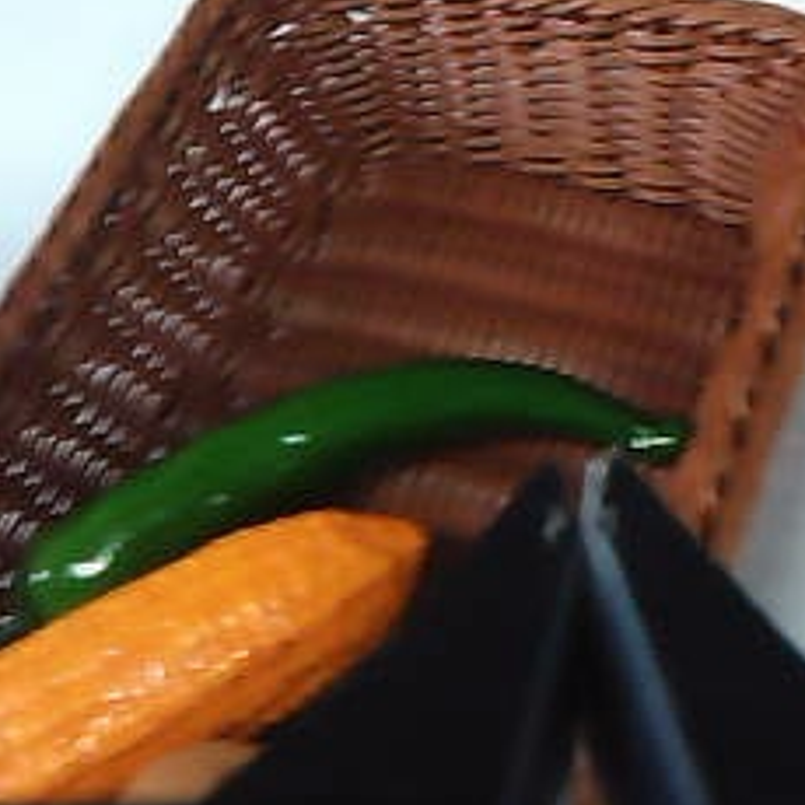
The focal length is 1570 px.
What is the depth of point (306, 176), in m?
0.458
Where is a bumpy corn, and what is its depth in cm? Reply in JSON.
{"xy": [138, 673], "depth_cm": 33.6}
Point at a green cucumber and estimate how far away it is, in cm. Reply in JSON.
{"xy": [327, 453], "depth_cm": 37.6}
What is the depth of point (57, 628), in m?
0.346
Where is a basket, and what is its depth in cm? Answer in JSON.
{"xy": [484, 89], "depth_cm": 44.2}
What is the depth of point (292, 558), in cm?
34.8
